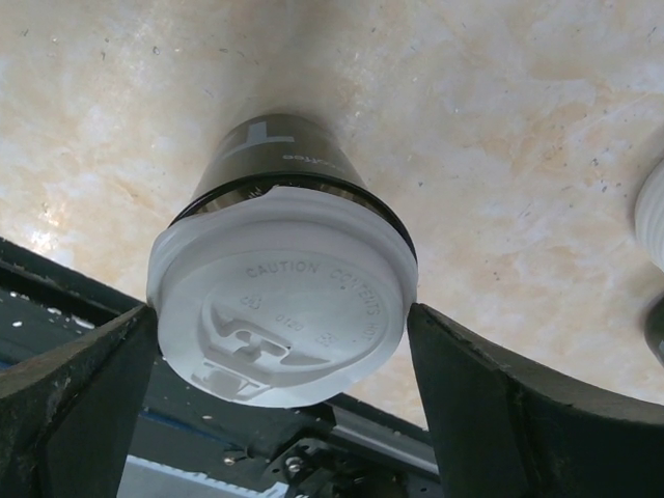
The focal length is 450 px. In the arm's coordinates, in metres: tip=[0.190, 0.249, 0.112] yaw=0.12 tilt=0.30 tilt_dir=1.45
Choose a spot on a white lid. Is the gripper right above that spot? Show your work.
White lid: at (285, 274)
Going straight down, the gripper lands at: (281, 313)
Offset right in the picture: about 0.001 m
Offset up in the picture: about 0.027 m
Picture right, in the arm's axes = (cos(yaw), sin(yaw)) = (cos(0.12), sin(0.12)) = (0.993, 0.120)
Picture up, in the arm's axes = (-sin(yaw), cos(yaw)) = (-0.120, 0.993)
Move = offset right * picture right + offset up * picture up = 0.001 * (0.993, 0.120) + 0.027 * (-0.120, 0.993) = (-0.002, 0.027) m
Goal = tip + move = (0.190, 0.249) + (-0.002, 0.027) = (0.188, 0.276) m
Length of the move = sqrt((-0.002)^2 + 0.027^2) = 0.027 m
Lined up (within 0.02 m)? 0.027 >= 0.02, so no
